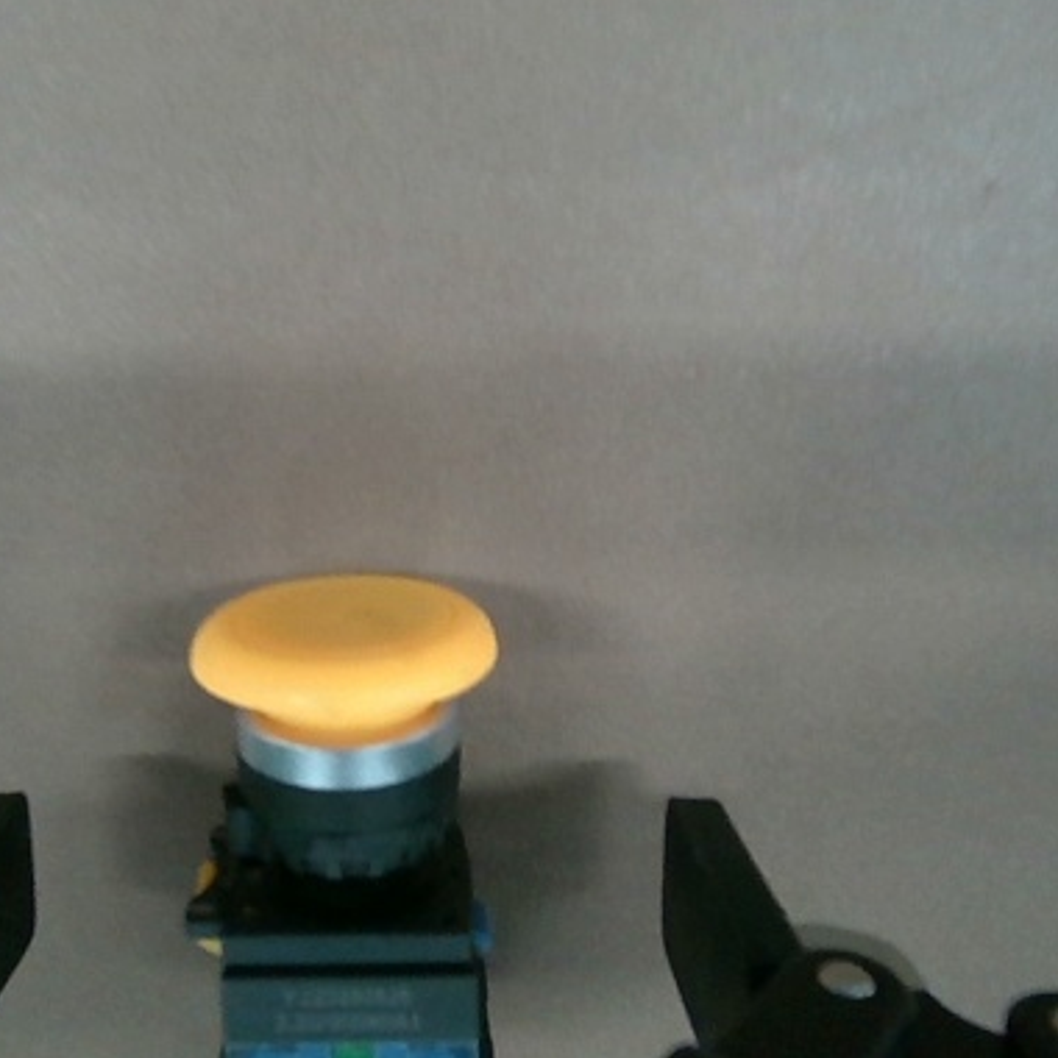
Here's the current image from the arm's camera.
To fit around the small orange-capped push-button, the fingers should spread 3.7 centimeters.
In this image, the depth of the small orange-capped push-button is roughly 12.8 centimeters.
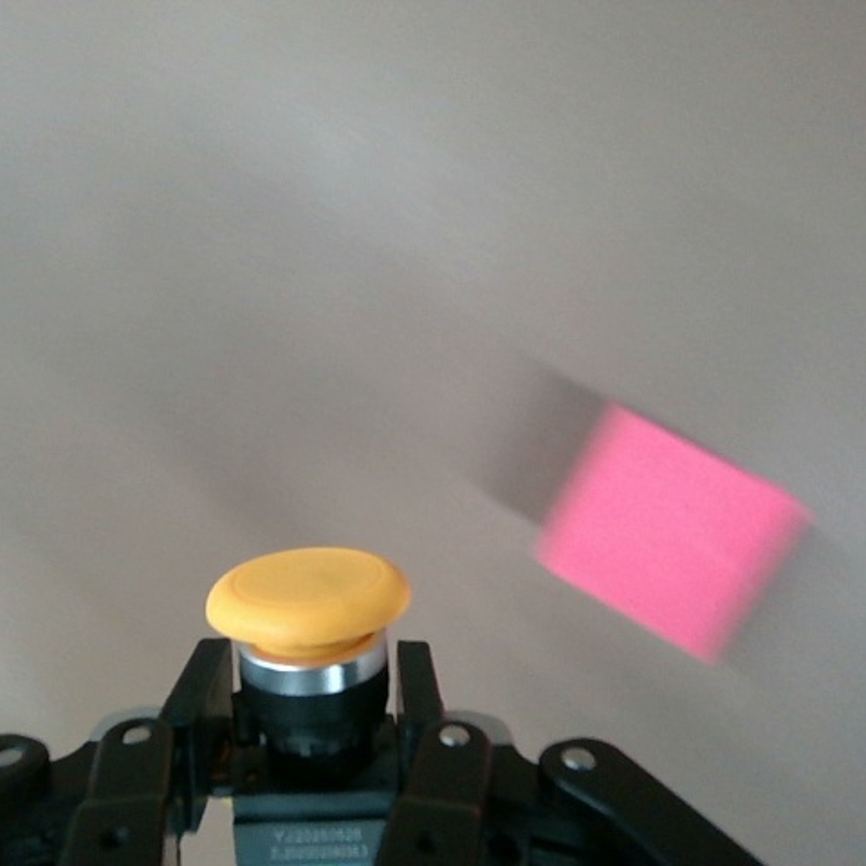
In this image, the depth of the small orange-capped push-button is roughly 12.3 centimeters.
